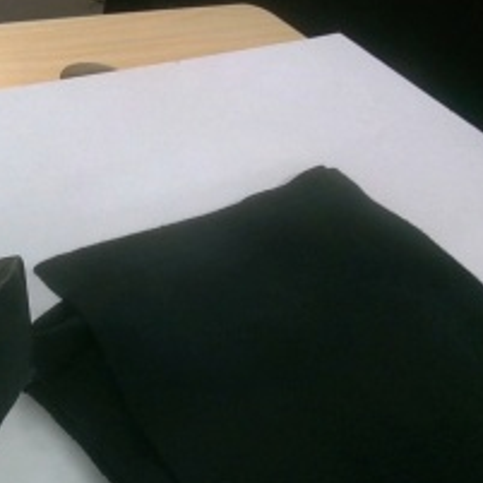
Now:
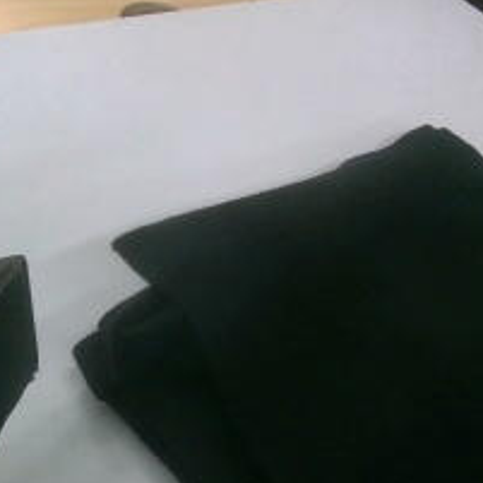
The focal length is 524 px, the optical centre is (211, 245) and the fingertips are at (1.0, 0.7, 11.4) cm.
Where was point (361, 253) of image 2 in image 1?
[244, 272]
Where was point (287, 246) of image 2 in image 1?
[179, 268]
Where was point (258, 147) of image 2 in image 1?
[171, 188]
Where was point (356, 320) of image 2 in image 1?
[236, 325]
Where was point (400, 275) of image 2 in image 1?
[276, 289]
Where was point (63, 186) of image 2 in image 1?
out of view
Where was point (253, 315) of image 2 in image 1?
[148, 322]
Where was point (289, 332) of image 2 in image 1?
[179, 335]
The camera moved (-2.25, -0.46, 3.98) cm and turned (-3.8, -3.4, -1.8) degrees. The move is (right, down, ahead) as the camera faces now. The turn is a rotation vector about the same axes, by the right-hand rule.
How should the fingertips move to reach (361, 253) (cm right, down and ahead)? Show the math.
In image 1: (244, 272)
Lens distortion: small
With the camera's turn undone = (244, 272) rotated by (3.8, 3.4, 1.8) degrees = (275, 239)
Shift in x = 275 - 361 = -86 px
Pixels from centre = 275 - 211 = 64 px
Depth = (focal length × move right - pixels from centre × move ahead) / shift = (524 × (-2.25) - 64 × 3.98) / (-86) = (-1179 - 254.72) / (-86) = -1433.72 / (-86) = 16.7 cm
Right of the camera = (x - centre x) × depth / focal length = (361 - 211) × 16.7 / 524 = 4.8 cm
Down from the camera = (y - centre y) × depth / focal length = (253 - 245) × 16.7 / 524 = 0.3 cm
Offset = (right, down, depth) - fingertips = (4.8, 0.3, 16.7) - (1.0, 0.7, 11.4) = (3.8, -0.4, 5.3) cm
Between the fingers? no
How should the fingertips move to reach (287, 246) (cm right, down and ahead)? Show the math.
In image 1: (179, 268)
Lens distortion: small
With the camera's turn undone = (179, 268) rotated by (3.8, 3.4, 1.8) degrees = (210, 233)
Shift in x = 210 - 287 = -77 px
Pixels from centre = 210 - 211 = -1 px
Depth = (focal length × move right - pixels from centre × move ahead) / shift = (524 × (-2.25) - (-1) × 3.98) / (-77) = (-1179 - (-3.98)) / (-77) = -1175.02 / (-77) = 15.3 cm
Right of the camera = (x - centre x) × depth / focal length = (287 - 211) × 15.3 / 524 = 2.2 cm
Down from the camera = (y - centre y) × depth / focal length = (246 - 245) × 15.3 / 524 = 0.0 cm
Offset = (right, down, depth) - fingertips = (2.2, 0.0, 15.3) - (1.0, 0.7, 11.4) = (1.2, -0.7, 3.9) cm
Between the fingers? no
